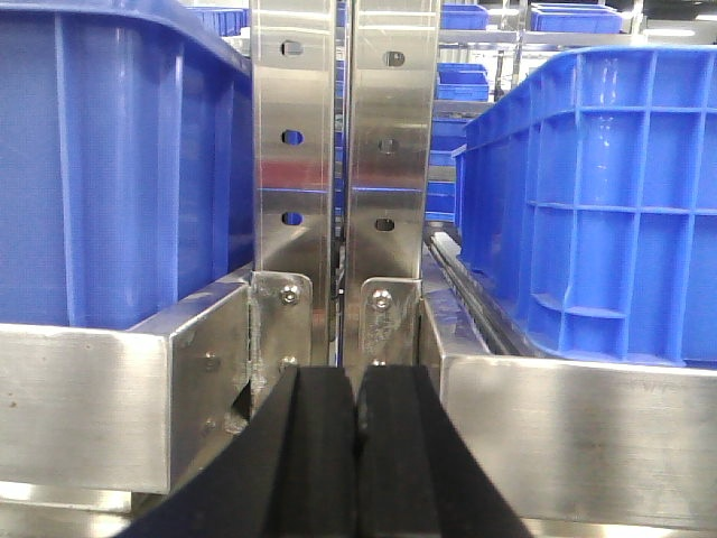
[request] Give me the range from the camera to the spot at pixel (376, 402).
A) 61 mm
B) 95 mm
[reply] B) 95 mm
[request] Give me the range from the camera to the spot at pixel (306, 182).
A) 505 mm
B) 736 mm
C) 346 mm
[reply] C) 346 mm
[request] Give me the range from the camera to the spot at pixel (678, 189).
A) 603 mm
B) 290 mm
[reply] B) 290 mm
